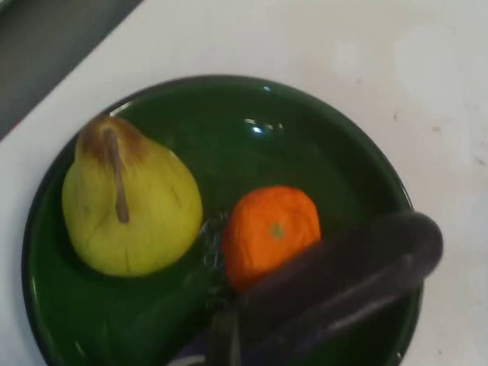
For the pear located at <130, 194> and the green plate located at <247, 134>, whose distance to the camera is larger?
The green plate.

Give your best guess for how wide the small orange fruit located at <274, 223> is. Answer in centimeters.
5.7 cm.

